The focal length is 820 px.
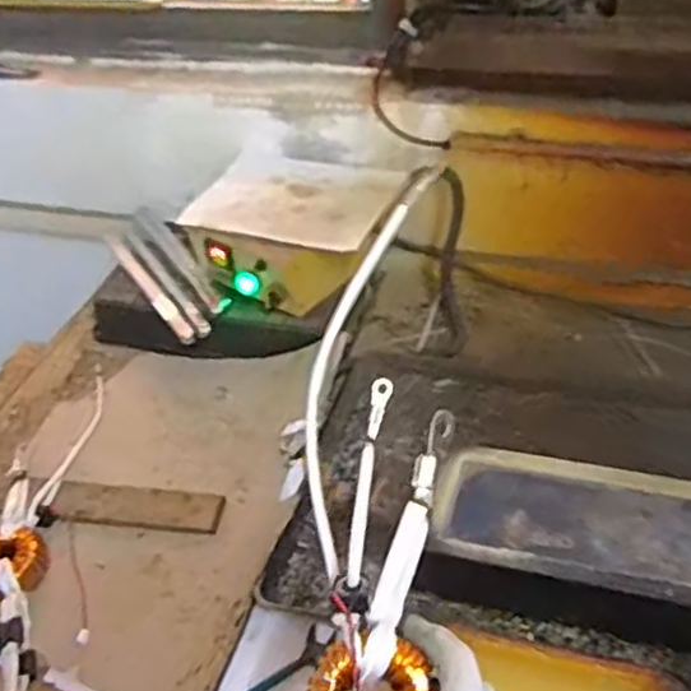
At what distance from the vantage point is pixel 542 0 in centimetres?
107.8

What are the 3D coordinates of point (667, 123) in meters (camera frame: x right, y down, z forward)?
(0.393, -0.262, 1.072)

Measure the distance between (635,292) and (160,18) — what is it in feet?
2.619

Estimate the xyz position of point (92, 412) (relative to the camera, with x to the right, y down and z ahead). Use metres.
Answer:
(-0.334, 0.092, 1.064)

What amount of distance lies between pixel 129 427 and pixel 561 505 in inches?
21.80

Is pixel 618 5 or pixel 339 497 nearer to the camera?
pixel 339 497

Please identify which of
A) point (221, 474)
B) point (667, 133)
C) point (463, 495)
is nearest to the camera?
point (463, 495)

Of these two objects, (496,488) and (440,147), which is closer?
(496,488)

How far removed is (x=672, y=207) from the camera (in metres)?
1.122

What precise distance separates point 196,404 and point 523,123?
558mm

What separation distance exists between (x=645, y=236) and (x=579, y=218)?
0.090 meters

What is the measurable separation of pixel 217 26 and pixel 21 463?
69.8cm

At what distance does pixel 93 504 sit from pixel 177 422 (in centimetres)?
15.4

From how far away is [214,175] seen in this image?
1293 mm

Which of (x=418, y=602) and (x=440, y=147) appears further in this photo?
(x=440, y=147)

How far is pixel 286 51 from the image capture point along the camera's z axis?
49.47 inches

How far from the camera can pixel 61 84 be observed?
1372 mm

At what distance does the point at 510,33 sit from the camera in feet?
3.454

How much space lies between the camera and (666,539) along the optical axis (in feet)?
2.404

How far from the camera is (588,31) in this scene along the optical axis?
1031mm

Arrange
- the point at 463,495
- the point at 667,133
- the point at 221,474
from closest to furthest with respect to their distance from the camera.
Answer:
1. the point at 463,495
2. the point at 221,474
3. the point at 667,133

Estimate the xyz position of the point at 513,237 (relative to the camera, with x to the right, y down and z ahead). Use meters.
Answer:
(0.237, -0.144, 1.210)

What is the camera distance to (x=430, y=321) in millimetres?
1152
